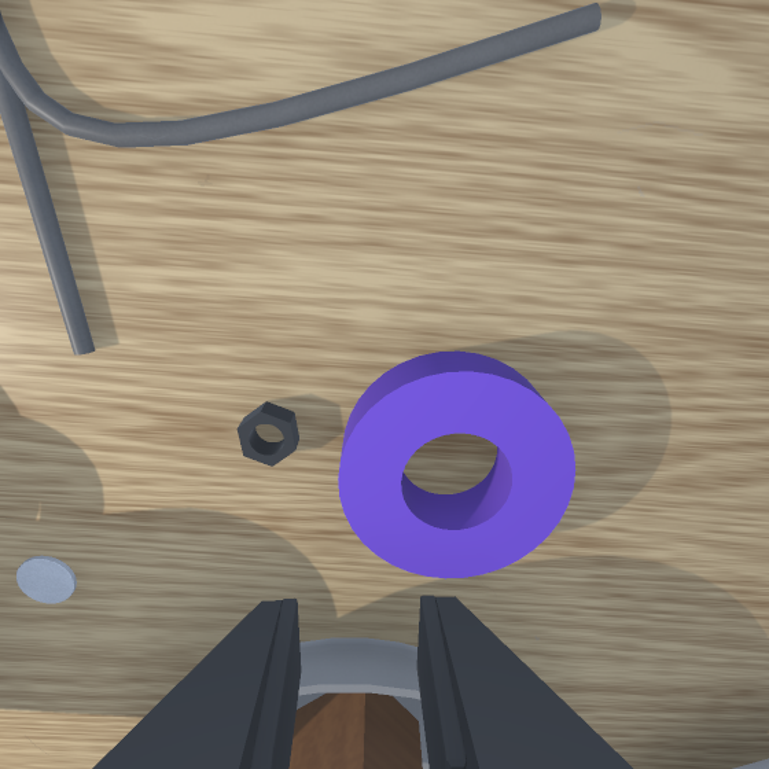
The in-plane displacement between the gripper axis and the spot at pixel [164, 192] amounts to 5.1 cm to the left and 7.1 cm up.
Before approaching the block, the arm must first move 0.3 cm to the left and 10.0 cm down.
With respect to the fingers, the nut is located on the left.
